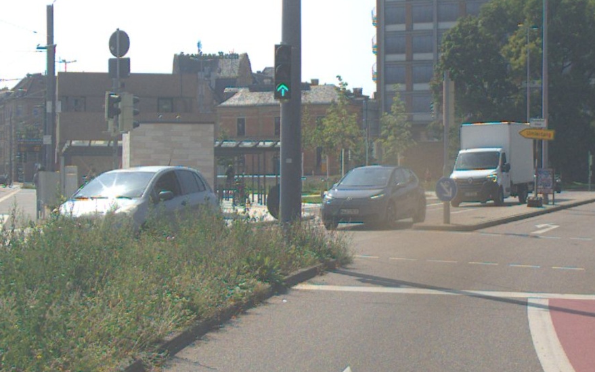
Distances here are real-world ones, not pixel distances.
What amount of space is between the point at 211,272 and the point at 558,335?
3471 mm

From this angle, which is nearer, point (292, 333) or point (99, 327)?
point (99, 327)

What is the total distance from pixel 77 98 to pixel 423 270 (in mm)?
58260

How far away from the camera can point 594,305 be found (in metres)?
12.6

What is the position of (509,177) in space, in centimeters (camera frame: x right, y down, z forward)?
(861, -31, 4439)

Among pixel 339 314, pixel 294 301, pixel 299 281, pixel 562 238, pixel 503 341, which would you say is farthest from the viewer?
pixel 562 238

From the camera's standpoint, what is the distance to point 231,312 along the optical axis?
11102 mm

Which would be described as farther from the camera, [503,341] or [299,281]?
[299,281]

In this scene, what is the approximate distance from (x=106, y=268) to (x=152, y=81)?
6399 centimetres

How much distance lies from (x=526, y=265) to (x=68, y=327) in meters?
11.8

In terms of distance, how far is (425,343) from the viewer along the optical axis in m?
9.50

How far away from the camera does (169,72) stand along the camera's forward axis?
7314cm

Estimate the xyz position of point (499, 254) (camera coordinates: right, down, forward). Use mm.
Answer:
(3544, 1142, 19234)

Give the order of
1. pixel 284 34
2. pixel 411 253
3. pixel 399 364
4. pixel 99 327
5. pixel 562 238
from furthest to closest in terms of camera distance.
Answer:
pixel 562 238 → pixel 411 253 → pixel 284 34 → pixel 399 364 → pixel 99 327

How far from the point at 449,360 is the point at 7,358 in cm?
404

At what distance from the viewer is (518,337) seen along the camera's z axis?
1012cm

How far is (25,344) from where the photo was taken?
618 cm

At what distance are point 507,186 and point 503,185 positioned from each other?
1.12 feet

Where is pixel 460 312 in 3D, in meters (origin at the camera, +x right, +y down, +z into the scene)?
(1.75, 1.29, 11.74)

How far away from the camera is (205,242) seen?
42.5ft

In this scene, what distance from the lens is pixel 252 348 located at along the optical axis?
30.2ft

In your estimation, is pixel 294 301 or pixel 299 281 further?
pixel 299 281

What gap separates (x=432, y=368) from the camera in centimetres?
847
